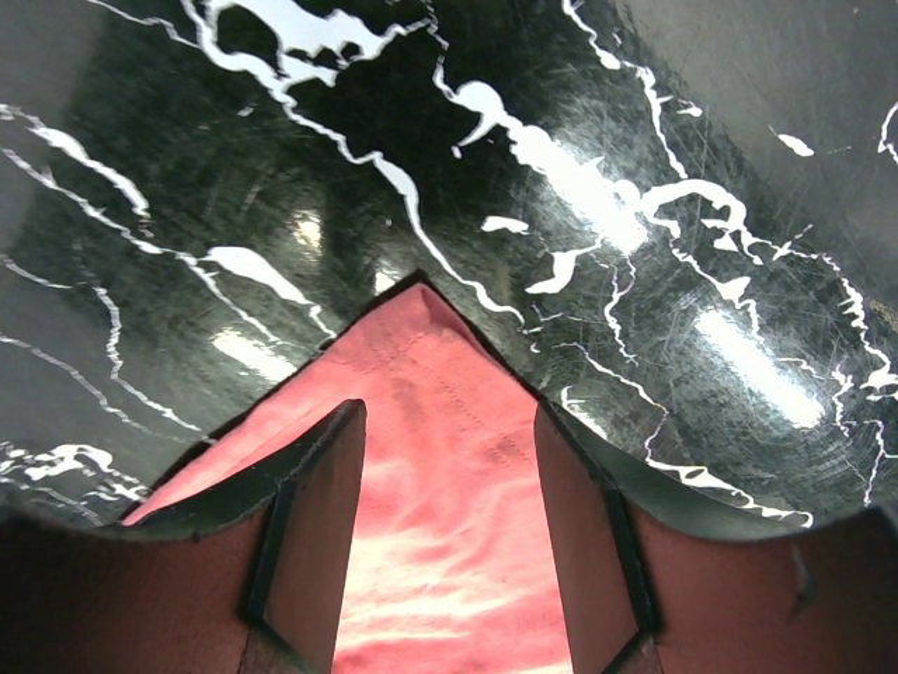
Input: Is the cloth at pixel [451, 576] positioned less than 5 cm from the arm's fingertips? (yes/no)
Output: no
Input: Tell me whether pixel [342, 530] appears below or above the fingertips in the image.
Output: below
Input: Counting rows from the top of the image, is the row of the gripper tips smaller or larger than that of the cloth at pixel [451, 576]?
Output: smaller
